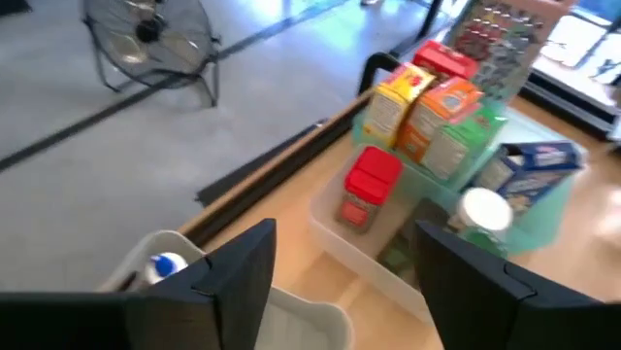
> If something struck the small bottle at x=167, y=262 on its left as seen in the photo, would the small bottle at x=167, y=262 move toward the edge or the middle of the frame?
the middle
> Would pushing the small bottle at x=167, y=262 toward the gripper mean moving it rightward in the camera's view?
yes
